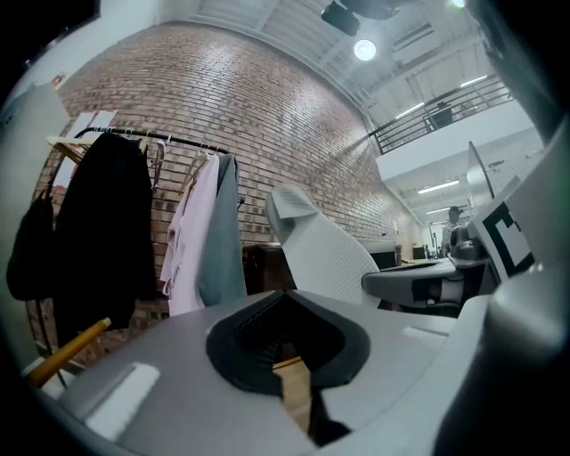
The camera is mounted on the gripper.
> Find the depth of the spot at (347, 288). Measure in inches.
~6 in
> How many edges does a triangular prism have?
Nine edges.
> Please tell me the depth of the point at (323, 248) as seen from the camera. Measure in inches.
~8 in
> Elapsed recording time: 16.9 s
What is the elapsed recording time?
The elapsed recording time is 16.9 seconds.
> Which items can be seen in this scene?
A rack of hanging clothes, a pale chair-like object, ceiling lights and an upper-level railing can be seen.
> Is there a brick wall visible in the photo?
Yes, there is.
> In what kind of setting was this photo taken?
It was taken in an indoor space with a high ceiling and an upper level, resembling an office or workshop.
